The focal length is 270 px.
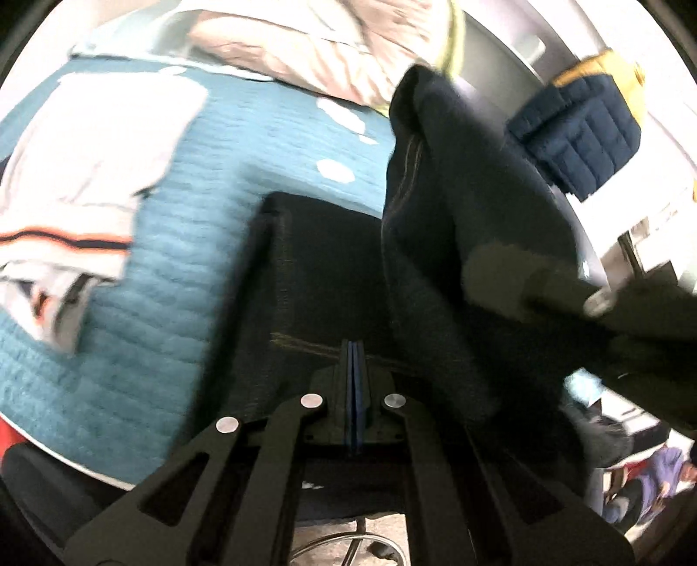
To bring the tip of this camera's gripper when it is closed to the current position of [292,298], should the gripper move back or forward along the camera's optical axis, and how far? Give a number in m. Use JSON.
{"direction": "forward", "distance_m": 0.061}

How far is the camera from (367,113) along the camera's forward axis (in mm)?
469

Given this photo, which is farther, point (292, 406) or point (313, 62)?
point (313, 62)

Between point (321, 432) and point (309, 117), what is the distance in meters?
0.431

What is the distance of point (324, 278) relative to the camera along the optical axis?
20.9cm

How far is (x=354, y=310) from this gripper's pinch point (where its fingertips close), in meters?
0.076

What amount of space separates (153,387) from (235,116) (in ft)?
1.111

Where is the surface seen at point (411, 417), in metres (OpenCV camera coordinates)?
(0.018, 0.040, 0.069)

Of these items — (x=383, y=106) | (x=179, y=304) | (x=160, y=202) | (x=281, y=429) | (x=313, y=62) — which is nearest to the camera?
(x=281, y=429)

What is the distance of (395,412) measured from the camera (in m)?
0.072

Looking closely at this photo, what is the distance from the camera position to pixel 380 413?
7.5cm

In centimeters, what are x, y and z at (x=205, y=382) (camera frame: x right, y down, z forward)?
(-9.0, 6.5, 14.3)

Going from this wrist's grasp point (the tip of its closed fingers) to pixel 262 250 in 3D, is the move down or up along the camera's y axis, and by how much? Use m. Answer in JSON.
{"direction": "up", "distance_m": 0.058}

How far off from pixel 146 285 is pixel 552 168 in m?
1.335

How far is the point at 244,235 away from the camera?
0.218 meters

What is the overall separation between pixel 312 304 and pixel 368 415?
0.419 feet

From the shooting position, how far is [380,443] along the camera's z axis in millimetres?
63

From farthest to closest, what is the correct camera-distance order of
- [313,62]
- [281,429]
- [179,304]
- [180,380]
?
[313,62] > [179,304] > [180,380] > [281,429]

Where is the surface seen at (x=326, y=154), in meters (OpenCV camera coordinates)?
(-0.030, -0.172, 0.336)

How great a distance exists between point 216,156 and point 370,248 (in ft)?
0.653

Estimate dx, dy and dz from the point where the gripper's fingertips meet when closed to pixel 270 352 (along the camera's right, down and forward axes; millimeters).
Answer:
(-51, 13, 36)

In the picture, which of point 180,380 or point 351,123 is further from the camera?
point 351,123

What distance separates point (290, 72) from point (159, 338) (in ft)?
1.520

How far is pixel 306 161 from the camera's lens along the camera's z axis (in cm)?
31.0

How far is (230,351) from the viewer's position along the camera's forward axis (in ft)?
0.527

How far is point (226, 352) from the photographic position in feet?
0.523

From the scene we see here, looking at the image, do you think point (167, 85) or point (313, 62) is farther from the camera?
point (313, 62)
